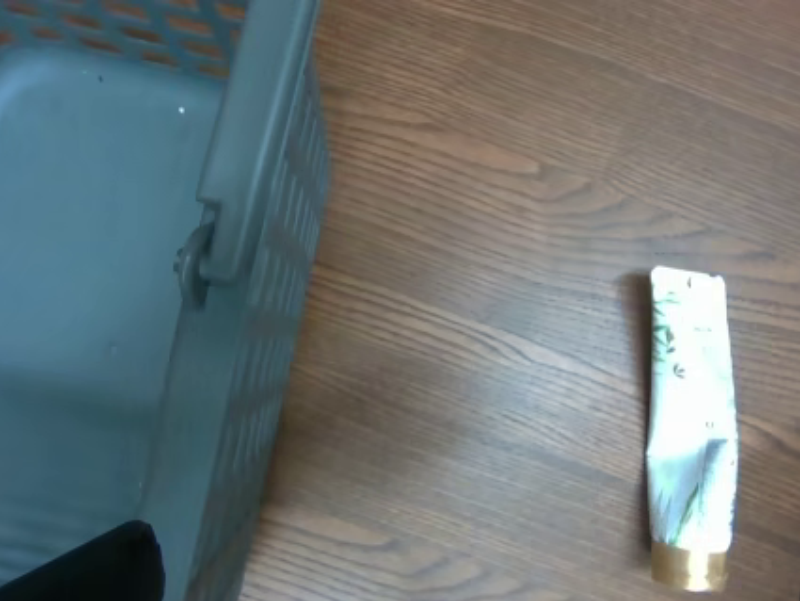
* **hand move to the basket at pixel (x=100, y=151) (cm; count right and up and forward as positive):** [-24.9, 0.7, 34.7]
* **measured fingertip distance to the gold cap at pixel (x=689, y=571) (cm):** 34.6
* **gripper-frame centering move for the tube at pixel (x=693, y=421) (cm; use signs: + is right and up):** [14.5, -15.1]
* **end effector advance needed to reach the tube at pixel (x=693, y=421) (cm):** 26.6
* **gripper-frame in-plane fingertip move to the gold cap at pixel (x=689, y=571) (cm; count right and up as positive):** [13.9, -23.3]
